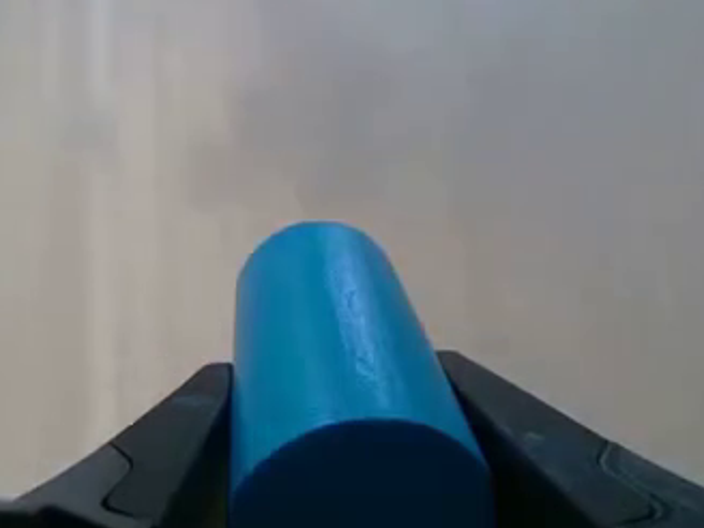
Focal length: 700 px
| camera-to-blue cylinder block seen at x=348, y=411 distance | 0.073 m |
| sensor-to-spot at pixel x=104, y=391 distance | 0.234 m |
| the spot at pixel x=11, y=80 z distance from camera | 0.264 m |
